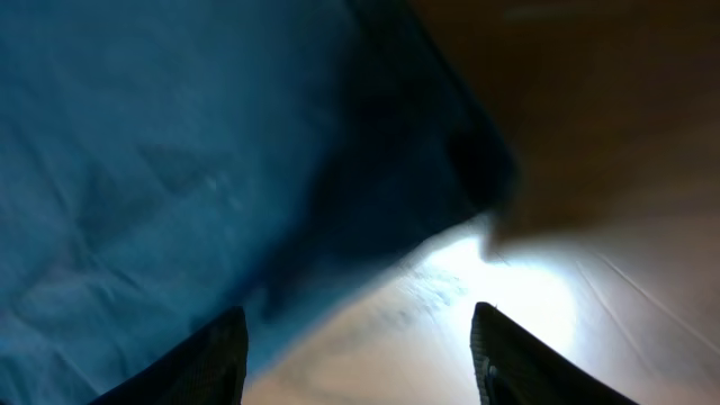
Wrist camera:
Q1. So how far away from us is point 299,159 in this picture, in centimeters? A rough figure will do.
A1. 12 centimeters.

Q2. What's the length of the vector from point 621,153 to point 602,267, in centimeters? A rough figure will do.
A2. 3 centimeters.

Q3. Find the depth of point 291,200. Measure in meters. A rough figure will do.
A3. 0.12 meters.

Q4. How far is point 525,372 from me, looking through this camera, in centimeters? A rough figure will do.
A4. 6 centimeters.

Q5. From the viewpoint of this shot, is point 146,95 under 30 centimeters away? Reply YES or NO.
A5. YES.

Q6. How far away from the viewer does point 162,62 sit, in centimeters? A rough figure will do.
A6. 12 centimeters.

